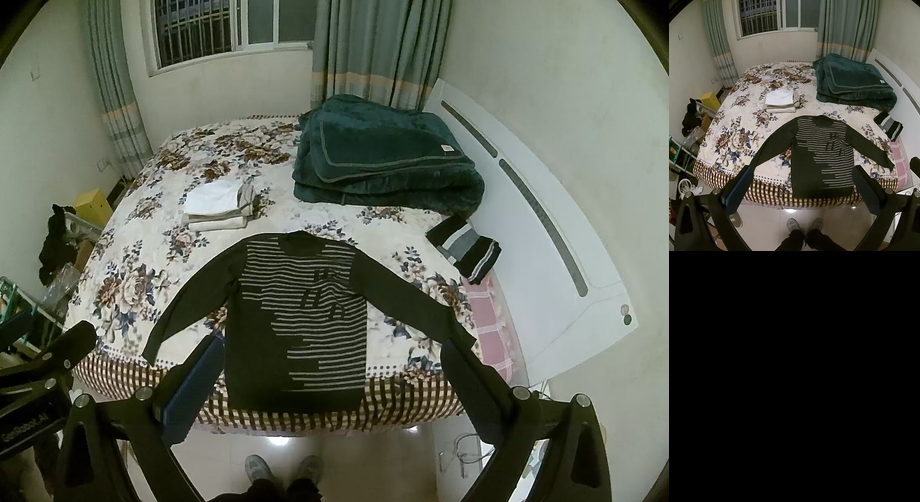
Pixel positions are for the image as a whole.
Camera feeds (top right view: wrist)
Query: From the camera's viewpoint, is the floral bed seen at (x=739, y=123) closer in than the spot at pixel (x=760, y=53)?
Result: Yes.
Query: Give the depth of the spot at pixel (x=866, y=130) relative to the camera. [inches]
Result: Its depth is about 32.1 in.
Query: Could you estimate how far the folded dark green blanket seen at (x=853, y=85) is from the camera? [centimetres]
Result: 85.1 cm.
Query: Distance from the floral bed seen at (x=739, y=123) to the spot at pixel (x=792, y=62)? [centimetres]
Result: Close to 113.8 cm.
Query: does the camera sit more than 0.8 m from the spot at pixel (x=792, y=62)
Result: Yes.
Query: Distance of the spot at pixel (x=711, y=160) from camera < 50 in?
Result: Yes.
